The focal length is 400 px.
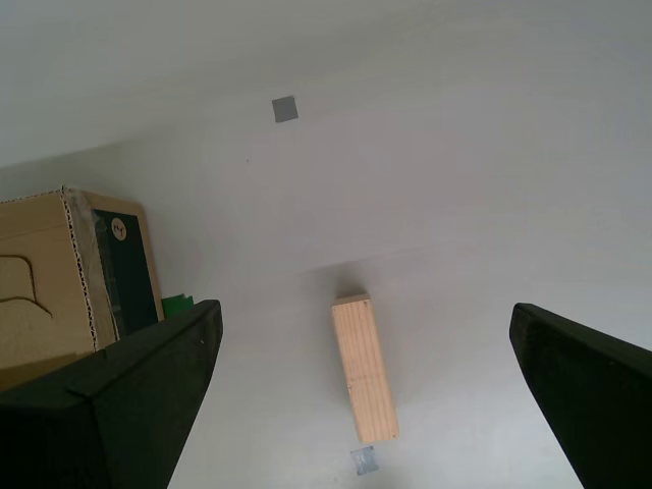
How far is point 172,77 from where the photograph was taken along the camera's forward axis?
42.8 centimetres

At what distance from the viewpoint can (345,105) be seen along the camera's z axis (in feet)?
1.366

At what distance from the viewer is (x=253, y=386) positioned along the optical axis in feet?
1.377

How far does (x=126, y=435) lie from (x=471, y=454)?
42.6 cm

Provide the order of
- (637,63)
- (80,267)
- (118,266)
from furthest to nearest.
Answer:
(637,63)
(118,266)
(80,267)

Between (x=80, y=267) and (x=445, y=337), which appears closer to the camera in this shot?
(x=80, y=267)

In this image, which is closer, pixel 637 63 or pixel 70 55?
pixel 637 63

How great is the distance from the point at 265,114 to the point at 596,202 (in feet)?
1.153

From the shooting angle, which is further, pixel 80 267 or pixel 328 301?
pixel 328 301

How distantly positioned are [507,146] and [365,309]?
225mm

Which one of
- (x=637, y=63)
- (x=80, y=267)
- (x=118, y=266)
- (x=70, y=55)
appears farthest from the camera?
(x=70, y=55)

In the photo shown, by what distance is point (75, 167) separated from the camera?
0.433 m

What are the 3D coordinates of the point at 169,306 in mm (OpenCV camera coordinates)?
(-177, 63, 425)

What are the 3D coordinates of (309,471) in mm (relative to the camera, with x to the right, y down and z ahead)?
(-27, 236, 418)

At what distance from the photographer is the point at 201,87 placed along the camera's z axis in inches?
16.75

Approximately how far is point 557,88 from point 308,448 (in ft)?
1.489

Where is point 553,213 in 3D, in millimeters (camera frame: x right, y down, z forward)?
(222, -34, 403)

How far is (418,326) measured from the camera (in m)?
0.412

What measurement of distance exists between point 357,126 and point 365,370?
0.243m

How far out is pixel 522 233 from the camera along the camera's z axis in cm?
40.5

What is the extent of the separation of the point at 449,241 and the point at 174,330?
36.1cm

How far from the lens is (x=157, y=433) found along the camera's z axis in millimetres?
76

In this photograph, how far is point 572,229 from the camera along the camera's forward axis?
40.2cm
